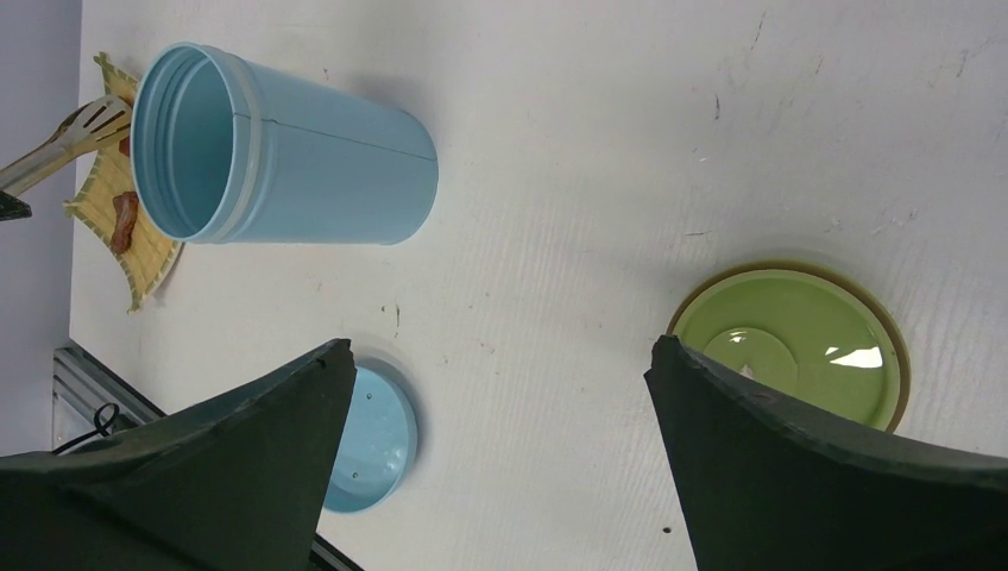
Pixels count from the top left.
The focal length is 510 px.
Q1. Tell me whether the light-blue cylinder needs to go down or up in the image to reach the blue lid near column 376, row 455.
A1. down

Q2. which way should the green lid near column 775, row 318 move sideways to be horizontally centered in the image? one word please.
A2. left

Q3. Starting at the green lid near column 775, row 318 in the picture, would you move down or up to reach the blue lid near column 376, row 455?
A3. down

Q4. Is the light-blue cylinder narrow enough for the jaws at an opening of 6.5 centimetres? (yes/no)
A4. No.

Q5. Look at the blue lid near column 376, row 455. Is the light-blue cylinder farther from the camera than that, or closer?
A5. closer

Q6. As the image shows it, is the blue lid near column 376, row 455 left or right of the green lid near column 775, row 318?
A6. left

